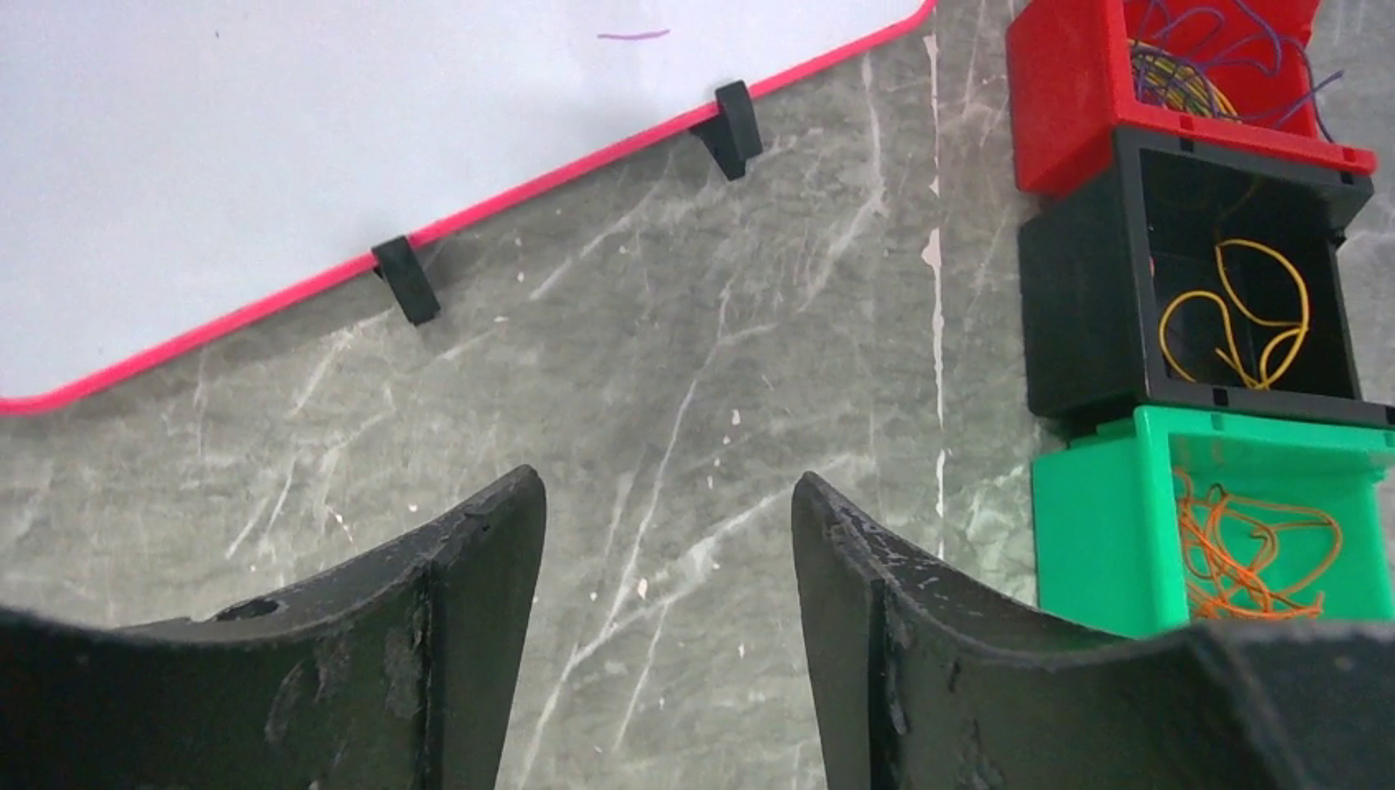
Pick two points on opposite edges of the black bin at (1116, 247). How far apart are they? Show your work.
Real span: about 16.1 cm
Opposite edges: (1020, 276), (1338, 276)
Span in the image = 1338 - 1020 = 318 px
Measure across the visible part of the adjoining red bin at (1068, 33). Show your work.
Real span: about 16.3 cm
Opposite edges: (1012, 101), (1309, 79)
Span in the image = sqrt((1309 - 1012)^2 + (101 - 79)^2) = 298 px
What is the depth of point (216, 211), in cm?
23.7
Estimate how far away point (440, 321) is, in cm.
29.2
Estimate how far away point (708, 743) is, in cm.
28.2
